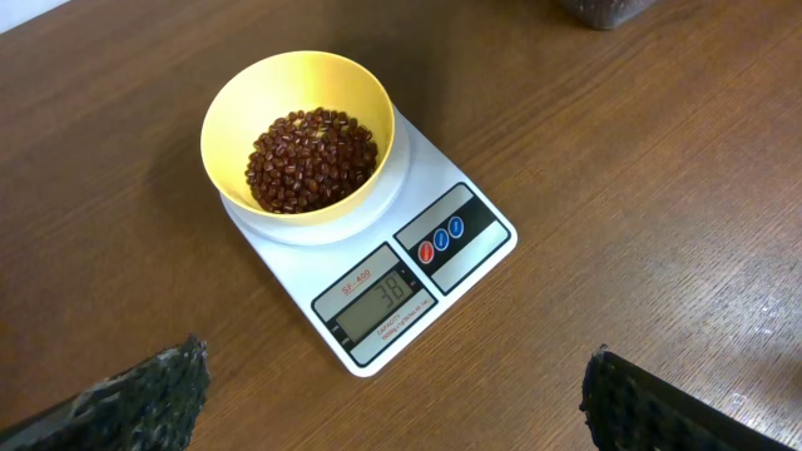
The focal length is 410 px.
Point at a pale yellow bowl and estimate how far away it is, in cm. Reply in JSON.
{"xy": [298, 80], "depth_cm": 28.4}
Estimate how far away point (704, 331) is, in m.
0.28
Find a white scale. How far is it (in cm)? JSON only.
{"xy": [374, 269], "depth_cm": 28.1}
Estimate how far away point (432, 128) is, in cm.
34.8
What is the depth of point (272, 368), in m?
0.28
